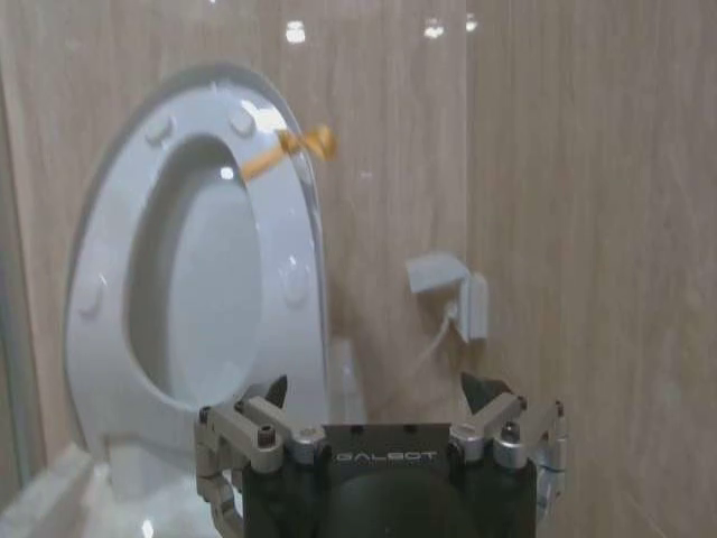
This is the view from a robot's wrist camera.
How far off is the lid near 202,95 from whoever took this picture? roughly 0.565 m
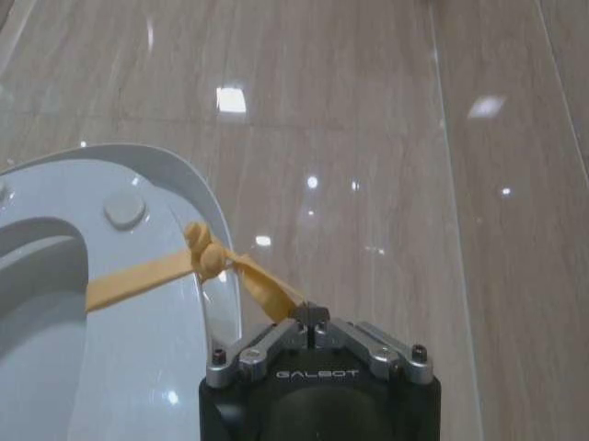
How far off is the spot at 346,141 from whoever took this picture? roughly 0.770 m
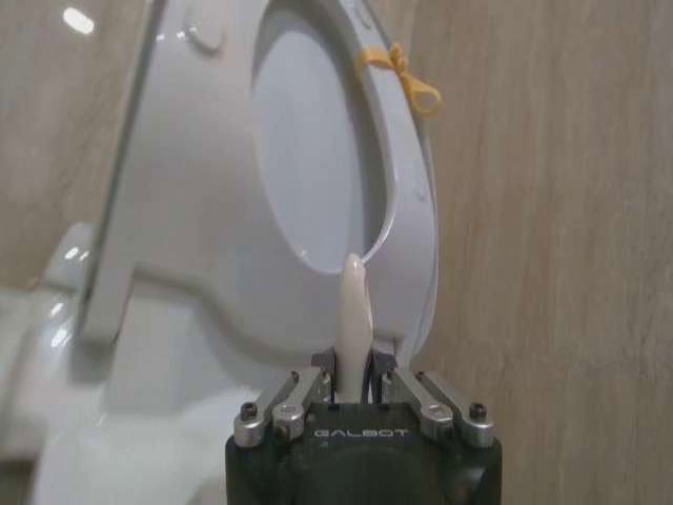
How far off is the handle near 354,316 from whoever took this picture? roughly 0.189 m
